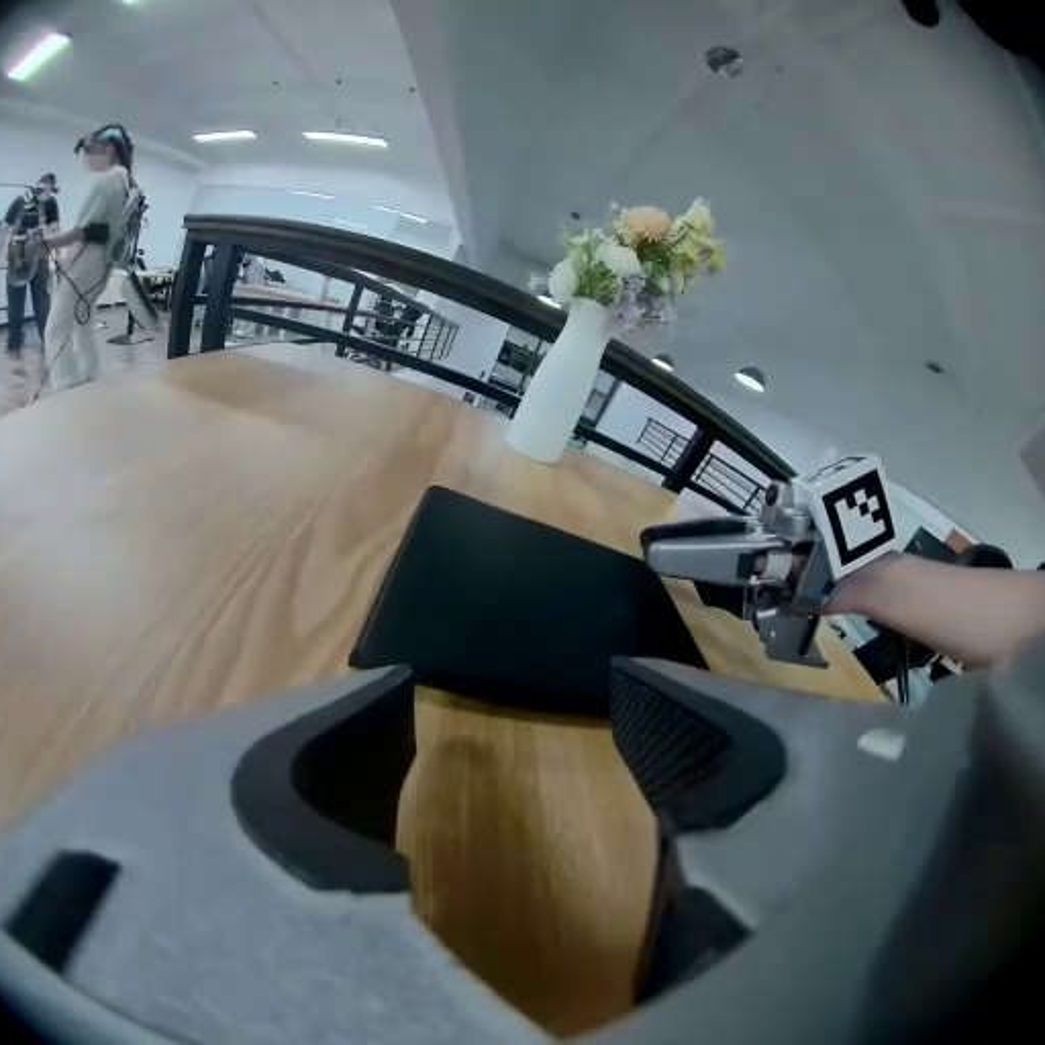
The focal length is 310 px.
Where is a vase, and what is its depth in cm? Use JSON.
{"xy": [560, 390], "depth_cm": 41.5}
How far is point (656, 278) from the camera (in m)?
0.31
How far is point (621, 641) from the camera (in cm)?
14.1
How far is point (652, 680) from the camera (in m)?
0.07
